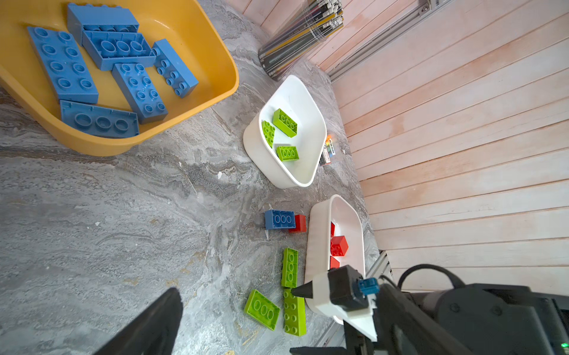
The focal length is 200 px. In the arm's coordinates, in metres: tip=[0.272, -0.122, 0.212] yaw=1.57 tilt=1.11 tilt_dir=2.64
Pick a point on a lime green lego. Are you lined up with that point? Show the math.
Lime green lego: pixel (261, 308)
Where the gripper would land if it went straight down: (151, 289)
Offset right in the picture ≈ 0.157 m
Offset up in the picture ≈ -0.029 m
Picture right, in the arm's axes = (cos(yaw), sin(yaw)) = (cos(1.57), sin(1.57)) = (0.001, 1.000)
Picture up, in the arm's axes = (-sin(yaw), cos(yaw)) = (-1.000, 0.001)
Move = offset right × picture right + offset up × picture up = 0.157 × (0.001, 1.000) + (-0.029) × (-1.000, 0.001) = (0.029, 0.157) m
Target = tip + move = (0.272, -0.122) + (0.029, 0.157) = (0.301, 0.035) m
Distance to move = √(0.029² + 0.157²) = 0.160 m
Lined up (within 0.02 m)? 0.160 ≥ 0.02, so no
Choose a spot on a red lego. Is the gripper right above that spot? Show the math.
Red lego: pixel (338, 244)
Where the gripper would land if it went straight down: (151, 289)
Offset right in the picture ≈ 0.384 m
Offset up in the picture ≈ 0.082 m
Picture right, in the arm's axes = (cos(yaw), sin(yaw)) = (cos(1.57), sin(1.57)) = (0.001, 1.000)
Picture up, in the arm's axes = (-sin(yaw), cos(yaw)) = (-1.000, 0.001)
Move = offset right × picture right + offset up × picture up = 0.384 × (0.001, 1.000) + 0.082 × (-1.000, 0.001) = (-0.082, 0.384) m
Target = tip + move = (0.272, -0.122) + (-0.082, 0.384) = (0.190, 0.262) m
Distance to move = √((-0.082)² + 0.384²) = 0.393 m
Lined up (within 0.02 m)? 0.393 ≥ 0.02, so no
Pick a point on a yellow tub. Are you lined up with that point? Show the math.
Yellow tub: pixel (174, 20)
Where the gripper would land if it went straight down: (151, 289)
Offset right in the picture ≈ -0.060 m (as if seen from straight overhead; perspective puts the point's pixel right of the landing spot)
Offset up in the picture ≈ 0.350 m
Picture right, in the arm's axes = (cos(yaw), sin(yaw)) = (cos(1.57), sin(1.57)) = (0.001, 1.000)
Picture up, in the arm's axes = (-sin(yaw), cos(yaw)) = (-1.000, 0.001)
Move = offset right × picture right + offset up × picture up = -0.060 × (0.001, 1.000) + 0.350 × (-1.000, 0.001) = (-0.350, -0.060) m
Target = tip + move = (0.272, -0.122) + (-0.350, -0.060) = (-0.078, -0.182) m
Distance to move = √((-0.350)² + (-0.060)²) = 0.355 m
Lined up (within 0.02 m)? 0.355 ≥ 0.02, so no
